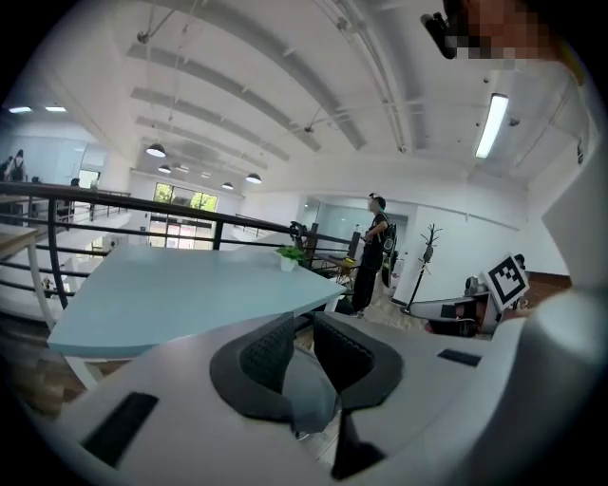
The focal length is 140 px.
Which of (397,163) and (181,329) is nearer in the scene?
(181,329)

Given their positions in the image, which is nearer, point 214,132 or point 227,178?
point 214,132

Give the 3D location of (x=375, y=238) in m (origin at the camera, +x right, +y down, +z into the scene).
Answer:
(0.918, -0.036, 1.749)

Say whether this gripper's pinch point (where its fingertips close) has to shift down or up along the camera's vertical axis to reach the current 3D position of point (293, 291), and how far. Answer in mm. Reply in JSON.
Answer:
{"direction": "down", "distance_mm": 194}

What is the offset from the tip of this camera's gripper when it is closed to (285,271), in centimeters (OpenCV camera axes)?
(-13.7, 14.4, 83.0)

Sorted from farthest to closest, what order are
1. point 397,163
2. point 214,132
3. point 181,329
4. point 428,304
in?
point 214,132
point 397,163
point 181,329
point 428,304

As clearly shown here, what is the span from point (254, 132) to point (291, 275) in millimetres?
5098

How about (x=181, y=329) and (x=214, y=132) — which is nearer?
(x=181, y=329)

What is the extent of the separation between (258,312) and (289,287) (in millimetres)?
274

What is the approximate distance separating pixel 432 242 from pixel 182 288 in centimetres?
353.7

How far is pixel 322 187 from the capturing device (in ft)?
14.231

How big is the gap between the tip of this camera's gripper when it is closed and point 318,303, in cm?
62.3

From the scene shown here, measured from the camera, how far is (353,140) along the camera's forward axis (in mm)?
3138

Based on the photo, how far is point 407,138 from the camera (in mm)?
2192

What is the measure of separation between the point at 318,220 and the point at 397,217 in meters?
3.111

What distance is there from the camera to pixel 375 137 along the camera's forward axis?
2839mm

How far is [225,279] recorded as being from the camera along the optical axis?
619 millimetres

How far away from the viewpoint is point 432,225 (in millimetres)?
2321

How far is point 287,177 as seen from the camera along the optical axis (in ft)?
17.997

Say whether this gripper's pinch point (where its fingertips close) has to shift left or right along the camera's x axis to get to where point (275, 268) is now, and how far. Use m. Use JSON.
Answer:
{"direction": "left", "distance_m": 0.206}

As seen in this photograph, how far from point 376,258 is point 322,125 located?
3.464m

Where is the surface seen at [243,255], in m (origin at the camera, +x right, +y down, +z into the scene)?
(-0.474, 0.111, 1.061)

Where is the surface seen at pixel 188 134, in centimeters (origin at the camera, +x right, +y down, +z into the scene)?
(-418.2, -387.3, 358.4)

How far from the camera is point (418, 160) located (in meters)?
2.543

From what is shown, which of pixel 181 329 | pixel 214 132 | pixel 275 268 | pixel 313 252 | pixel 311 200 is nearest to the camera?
pixel 181 329

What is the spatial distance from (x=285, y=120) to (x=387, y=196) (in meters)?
3.322

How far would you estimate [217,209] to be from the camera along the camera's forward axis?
623.4 centimetres
